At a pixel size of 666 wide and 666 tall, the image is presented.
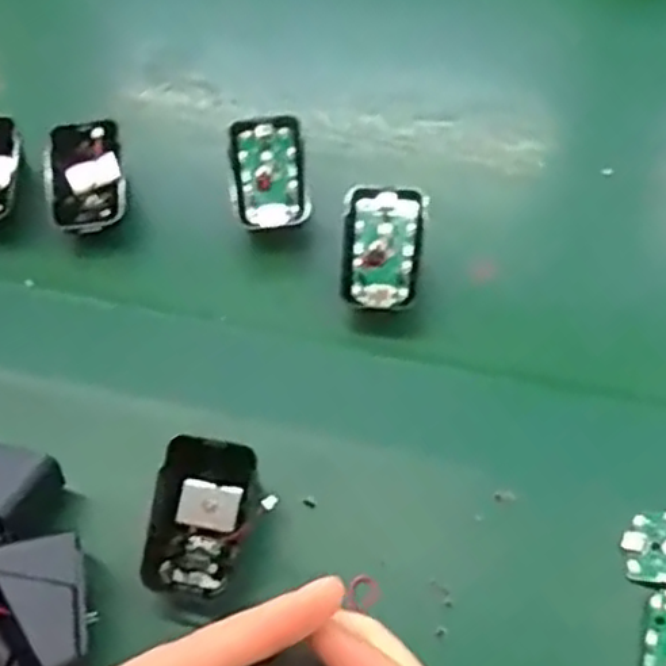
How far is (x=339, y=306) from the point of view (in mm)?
485

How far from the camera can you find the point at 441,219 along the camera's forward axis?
1.640ft

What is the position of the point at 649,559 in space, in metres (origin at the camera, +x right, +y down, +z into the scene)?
(0.140, 0.100, 0.380)

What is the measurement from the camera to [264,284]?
19.77 inches

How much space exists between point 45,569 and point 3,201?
24.9 centimetres

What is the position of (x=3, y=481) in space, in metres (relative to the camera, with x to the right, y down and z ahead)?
(-0.150, 0.068, 0.399)

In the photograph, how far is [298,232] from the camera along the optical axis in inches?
19.84

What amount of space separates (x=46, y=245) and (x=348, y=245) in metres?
0.182

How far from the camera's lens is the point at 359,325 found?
483 mm

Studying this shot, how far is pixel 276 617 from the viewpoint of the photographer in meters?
0.237

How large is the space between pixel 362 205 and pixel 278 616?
0.284 metres

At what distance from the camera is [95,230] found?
0.515 m

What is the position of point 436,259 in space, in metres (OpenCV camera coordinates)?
(0.059, -0.042, 0.489)

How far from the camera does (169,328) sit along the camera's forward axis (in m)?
0.505

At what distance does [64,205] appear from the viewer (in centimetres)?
51.9
